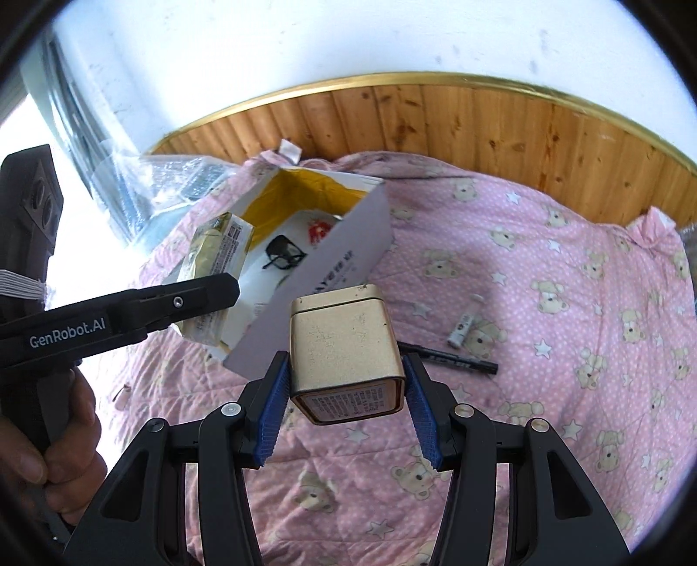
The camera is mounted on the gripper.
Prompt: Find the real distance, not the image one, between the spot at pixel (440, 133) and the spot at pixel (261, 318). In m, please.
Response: Somewhere around 0.431 meters.

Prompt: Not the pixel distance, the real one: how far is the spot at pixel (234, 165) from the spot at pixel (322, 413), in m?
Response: 0.822 meters or so.

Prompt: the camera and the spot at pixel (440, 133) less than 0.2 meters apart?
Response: no

